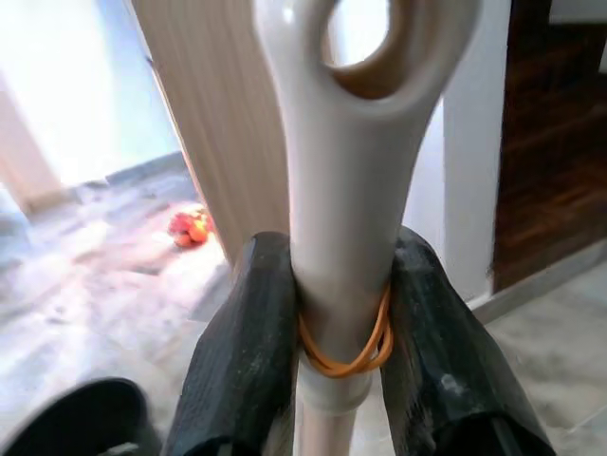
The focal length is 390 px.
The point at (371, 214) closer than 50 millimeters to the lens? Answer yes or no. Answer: No.
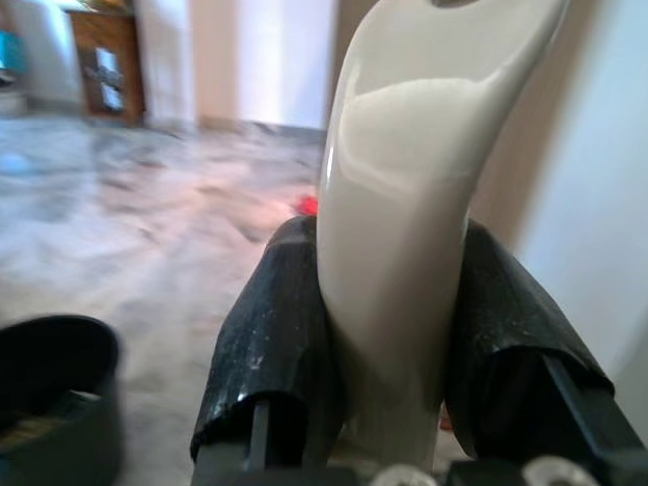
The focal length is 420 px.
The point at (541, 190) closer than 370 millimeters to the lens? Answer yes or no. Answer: No.
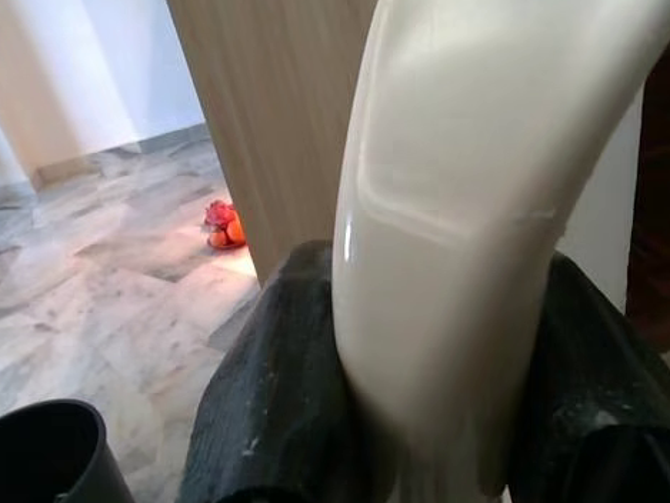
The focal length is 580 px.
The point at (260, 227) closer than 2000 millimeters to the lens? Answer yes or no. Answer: Yes.
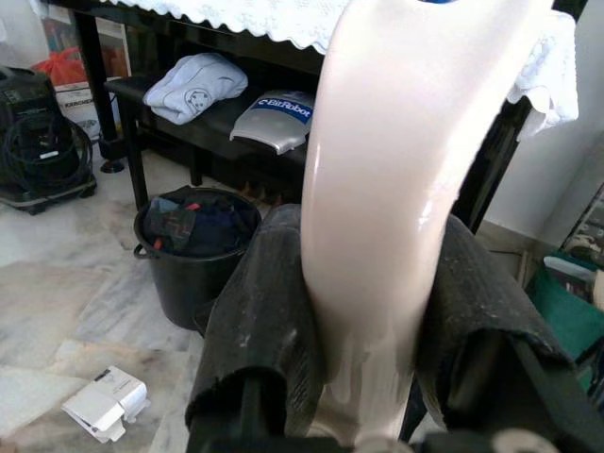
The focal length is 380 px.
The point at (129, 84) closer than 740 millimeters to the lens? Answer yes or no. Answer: No.
